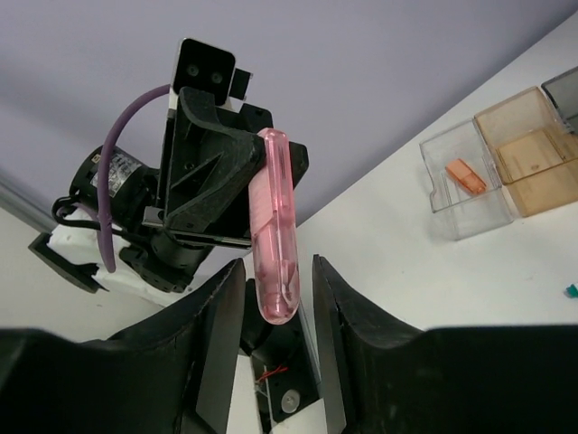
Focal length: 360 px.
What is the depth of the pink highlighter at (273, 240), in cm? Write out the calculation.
True size ~ 8.4 cm
Edges: (267, 128), (279, 324)
Size in the image = sqrt((279 - 267)**2 + (324 - 128)**2) = 196 px
Depth = focal length * true size / size in the image = 360 * 8.4 / 196 = 15.4 cm
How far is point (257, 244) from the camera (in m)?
0.147
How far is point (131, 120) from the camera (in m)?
0.591
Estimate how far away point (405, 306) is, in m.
0.446
